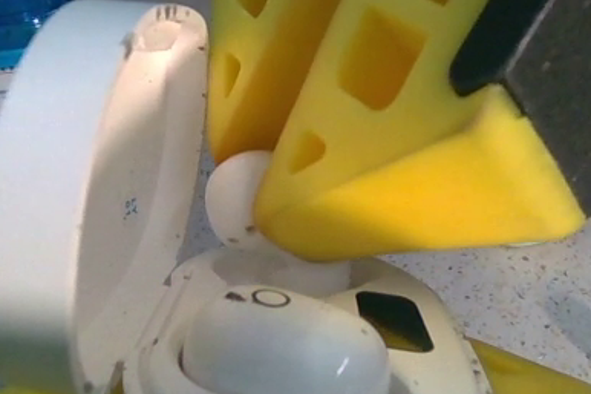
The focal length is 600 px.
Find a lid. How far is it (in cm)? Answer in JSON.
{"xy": [91, 167], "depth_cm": 4.6}
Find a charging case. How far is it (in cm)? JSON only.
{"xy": [66, 132], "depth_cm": 4.7}
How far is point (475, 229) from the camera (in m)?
0.070
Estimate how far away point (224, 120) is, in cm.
8.6
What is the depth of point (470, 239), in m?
0.073
